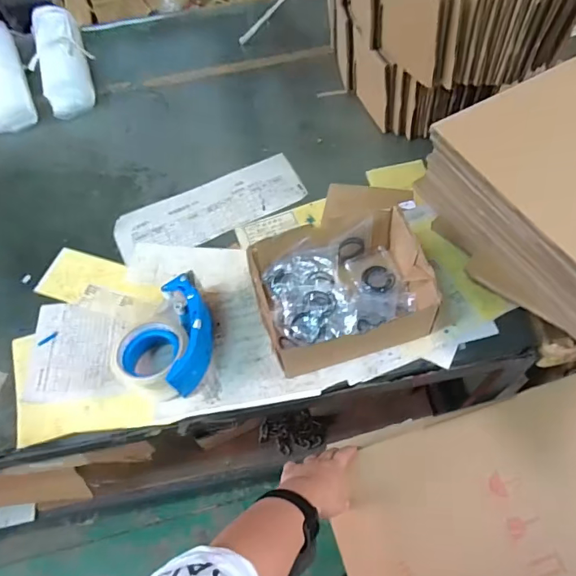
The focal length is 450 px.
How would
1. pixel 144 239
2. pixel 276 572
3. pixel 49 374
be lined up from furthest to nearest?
pixel 144 239 → pixel 49 374 → pixel 276 572

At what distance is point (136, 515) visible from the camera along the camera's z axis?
1.237 meters

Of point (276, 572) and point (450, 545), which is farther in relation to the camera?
point (450, 545)

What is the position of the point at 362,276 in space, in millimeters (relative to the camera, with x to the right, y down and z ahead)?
(105, -12, 626)

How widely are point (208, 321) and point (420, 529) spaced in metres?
0.401

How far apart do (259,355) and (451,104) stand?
47.9cm

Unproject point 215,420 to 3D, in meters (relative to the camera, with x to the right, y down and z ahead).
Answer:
(-0.090, 0.169, 0.553)

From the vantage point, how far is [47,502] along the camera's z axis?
3.026ft

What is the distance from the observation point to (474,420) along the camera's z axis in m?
0.621

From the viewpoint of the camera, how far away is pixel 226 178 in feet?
2.474

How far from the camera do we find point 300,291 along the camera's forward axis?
60.8 cm

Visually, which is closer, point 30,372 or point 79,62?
point 30,372

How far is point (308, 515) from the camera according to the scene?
429 millimetres

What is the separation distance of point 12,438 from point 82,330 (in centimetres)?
16.0

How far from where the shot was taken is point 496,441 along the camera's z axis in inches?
23.67

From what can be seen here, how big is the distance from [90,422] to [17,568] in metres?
1.049

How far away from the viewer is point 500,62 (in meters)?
0.608

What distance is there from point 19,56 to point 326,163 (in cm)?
59.2

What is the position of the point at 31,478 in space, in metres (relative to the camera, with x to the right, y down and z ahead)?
(-0.510, 0.385, 0.889)

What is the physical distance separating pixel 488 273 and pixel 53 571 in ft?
4.663

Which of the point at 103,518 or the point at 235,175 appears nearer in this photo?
the point at 235,175

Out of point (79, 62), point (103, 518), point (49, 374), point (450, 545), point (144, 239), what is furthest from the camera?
point (103, 518)

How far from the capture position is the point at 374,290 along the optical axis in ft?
1.972
